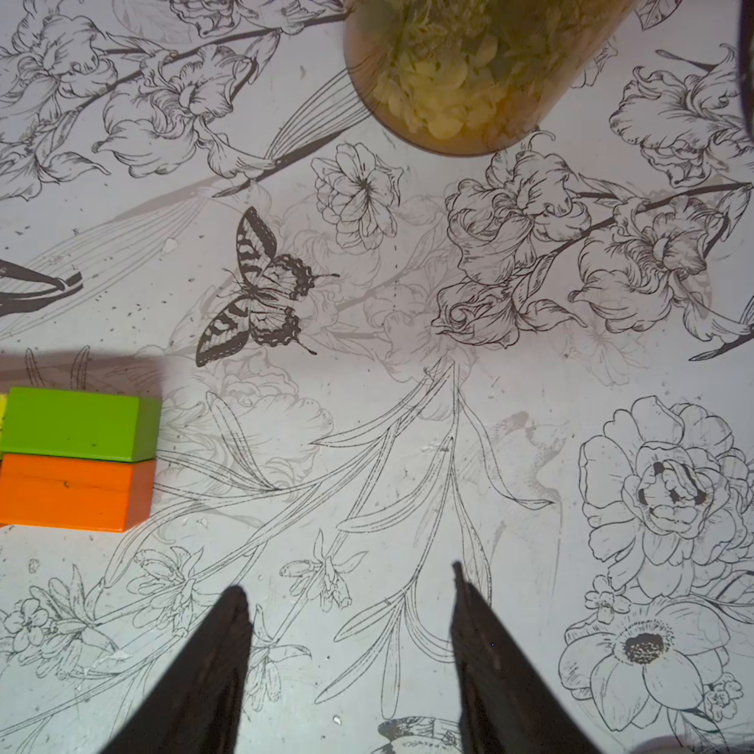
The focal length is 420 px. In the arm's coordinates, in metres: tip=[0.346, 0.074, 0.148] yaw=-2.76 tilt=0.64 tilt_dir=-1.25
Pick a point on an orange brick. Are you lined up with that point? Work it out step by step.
Orange brick: at (73, 493)
Going straight down, the gripper lands at: (339, 516)
Error right in the picture ≈ -0.126 m
Error up in the picture ≈ 0.013 m
Picture right, in the arm's axes = (cos(yaw), sin(yaw)) = (cos(-2.76), sin(-2.76)) = (-0.928, -0.372)
Picture up, in the arm's axes = (-sin(yaw), cos(yaw)) = (0.372, -0.928)
Move = error right · picture right + error up · picture up = -0.126 · (-0.928, -0.372) + 0.013 · (0.372, -0.928) = (0.122, 0.035) m
Target = tip + move = (0.346, 0.074) + (0.122, 0.035) = (0.468, 0.109) m
Length of the move = √(0.122² + 0.035²) = 0.127 m
Lined up (within 0.02 m)? 0.127 ≥ 0.02, so no
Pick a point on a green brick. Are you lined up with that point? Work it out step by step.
Green brick: at (56, 422)
Going straight down, the gripper lands at: (339, 516)
Error right in the picture ≈ -0.136 m
Error up in the picture ≈ 0.044 m
Picture right, in the arm's axes = (cos(yaw), sin(yaw)) = (cos(-2.76), sin(-2.76)) = (-0.928, -0.372)
Picture up, in the arm's axes = (-sin(yaw), cos(yaw)) = (0.372, -0.928)
Move = error right · picture right + error up · picture up = -0.136 · (-0.928, -0.372) + 0.044 · (0.372, -0.928) = (0.143, 0.010) m
Target = tip + move = (0.346, 0.074) + (0.143, 0.010) = (0.489, 0.084) m
Length of the move = √(0.143² + 0.010²) = 0.143 m
Lined up (within 0.02 m)? 0.143 ≥ 0.02, so no
